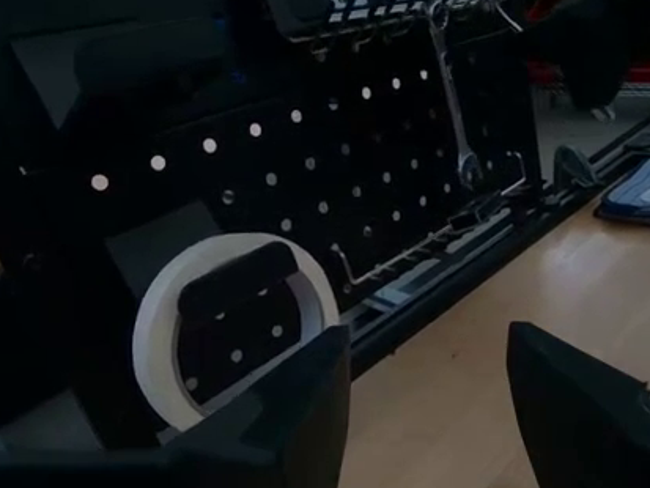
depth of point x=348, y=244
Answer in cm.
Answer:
Approx. 37.7 cm
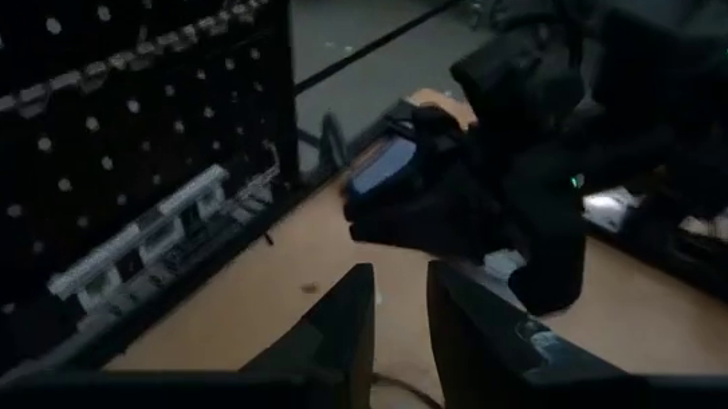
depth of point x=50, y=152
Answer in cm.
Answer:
Approx. 26.9 cm
